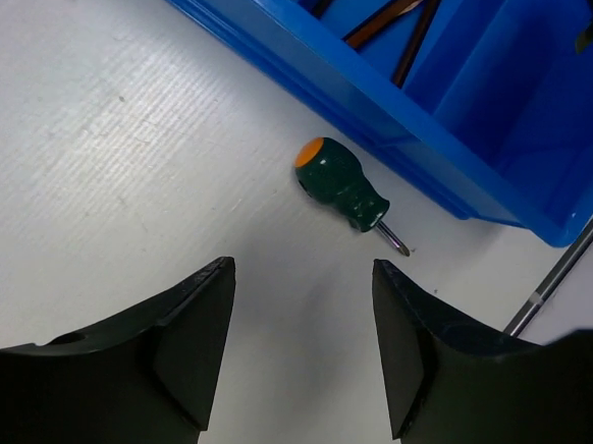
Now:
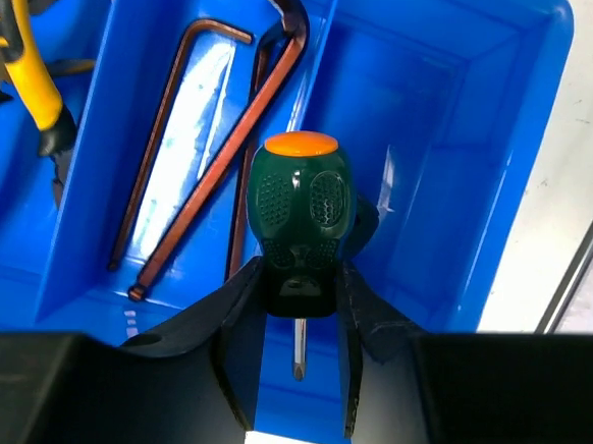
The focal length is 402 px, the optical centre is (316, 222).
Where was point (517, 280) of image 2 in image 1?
hidden
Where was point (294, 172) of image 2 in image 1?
moved
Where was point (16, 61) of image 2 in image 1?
out of view
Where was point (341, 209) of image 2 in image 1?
moved
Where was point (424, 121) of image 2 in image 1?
[556, 20]
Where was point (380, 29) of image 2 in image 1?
out of view
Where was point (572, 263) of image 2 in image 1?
out of view
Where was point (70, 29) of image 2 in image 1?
out of view
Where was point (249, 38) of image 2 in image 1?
out of view
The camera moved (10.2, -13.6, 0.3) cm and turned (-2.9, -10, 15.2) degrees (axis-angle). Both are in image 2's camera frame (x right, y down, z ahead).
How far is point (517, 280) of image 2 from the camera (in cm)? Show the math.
Same point in image 1: hidden, so can't triangulate
Estimated depth: about 25.4 cm
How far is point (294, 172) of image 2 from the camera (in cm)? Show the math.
Same point in image 1: it moved, so can't triangulate
Estimated depth: about 12.2 cm
